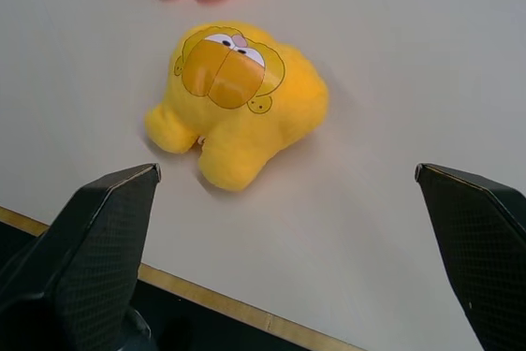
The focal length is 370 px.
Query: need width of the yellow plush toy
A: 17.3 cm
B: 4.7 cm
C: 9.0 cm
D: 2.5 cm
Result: C
